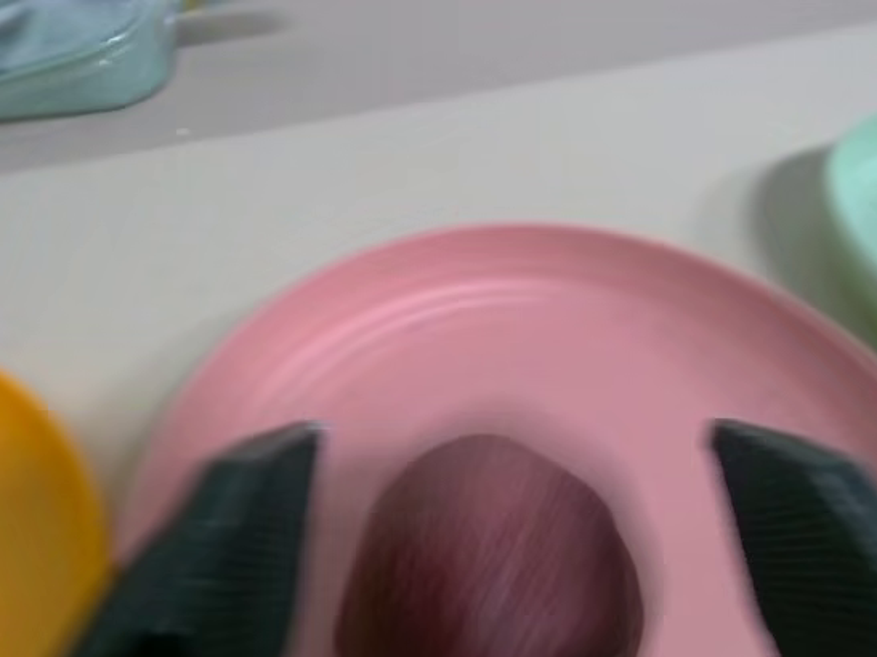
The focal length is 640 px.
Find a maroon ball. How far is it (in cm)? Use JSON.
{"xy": [493, 617], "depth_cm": 9.8}
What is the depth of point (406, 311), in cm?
19.8
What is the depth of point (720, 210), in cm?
25.9
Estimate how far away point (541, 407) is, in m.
0.184
